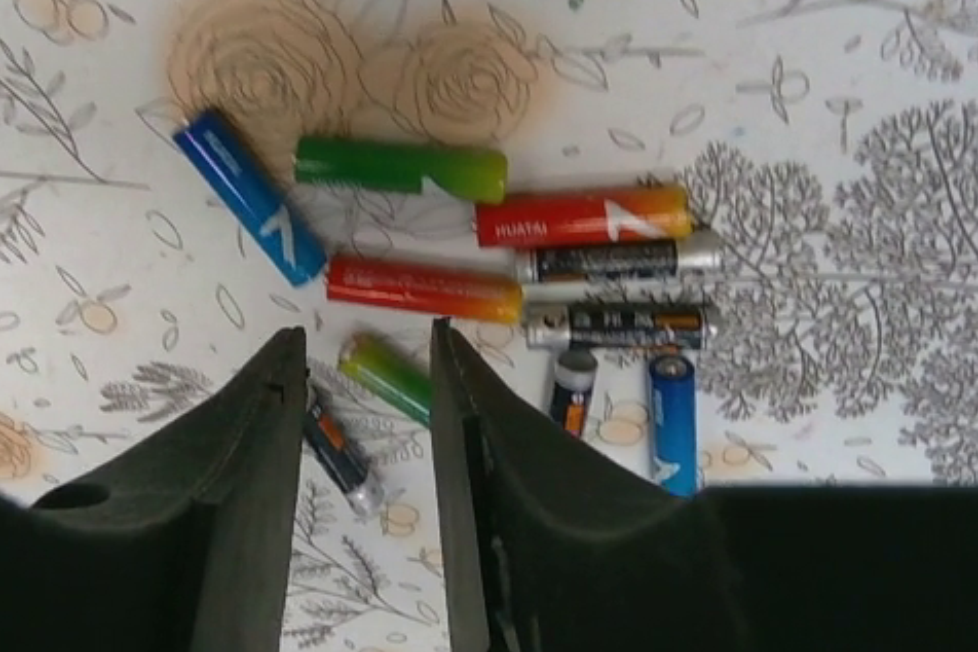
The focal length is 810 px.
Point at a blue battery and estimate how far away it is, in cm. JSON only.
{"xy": [216, 151], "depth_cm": 16.4}
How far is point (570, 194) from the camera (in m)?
0.169
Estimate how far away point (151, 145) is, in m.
0.175
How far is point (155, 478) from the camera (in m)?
0.080
